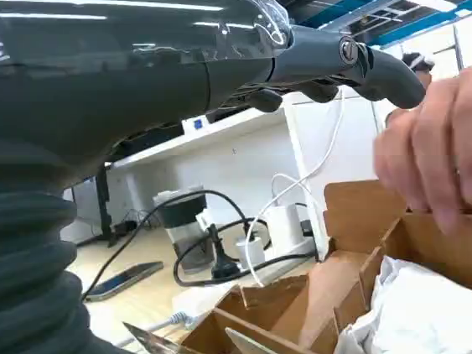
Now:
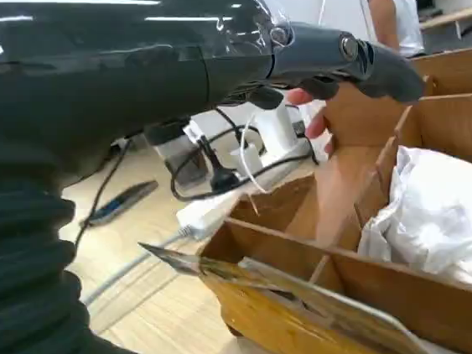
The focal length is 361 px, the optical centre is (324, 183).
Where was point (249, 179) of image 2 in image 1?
[249, 272]
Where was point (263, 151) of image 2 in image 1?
[269, 245]
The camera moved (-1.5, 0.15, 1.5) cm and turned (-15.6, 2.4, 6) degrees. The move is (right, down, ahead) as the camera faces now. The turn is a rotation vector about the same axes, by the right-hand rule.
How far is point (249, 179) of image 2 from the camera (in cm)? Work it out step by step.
In image 1: (249, 272)
Lens distortion: small
Corrected for the turn = (249, 272) rotated by (15.6, -2.4, -6) degrees = (240, 180)
Shift in x = 240 − 249 = -9 px, too small to triangulate
Depth by eye ≈ 45.5 cm
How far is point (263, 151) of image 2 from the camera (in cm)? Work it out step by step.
In image 1: (269, 245)
Lens distortion: small
Corrected for the turn = (269, 245) rotated by (15.6, -2.4, -6) degrees = (256, 152)
Shift in x = 256 − 263 = -7 px, too small to triangulate
Depth by eye ≈ 55.4 cm
